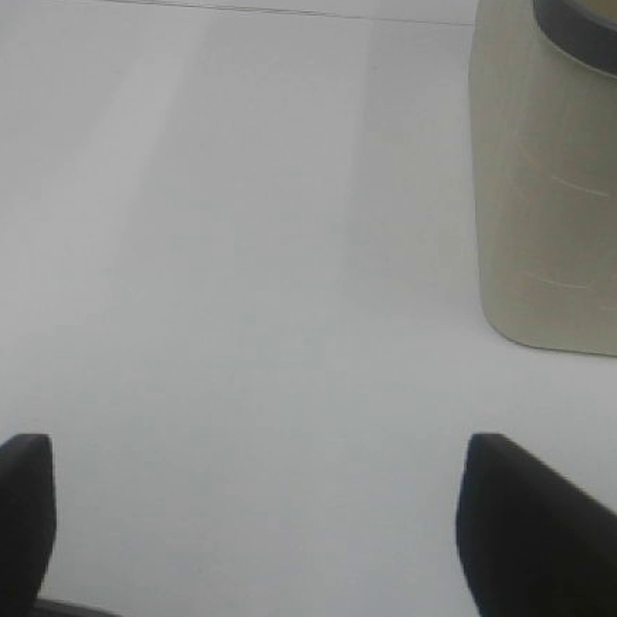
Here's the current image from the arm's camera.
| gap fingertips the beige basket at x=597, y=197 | 27.1 cm |
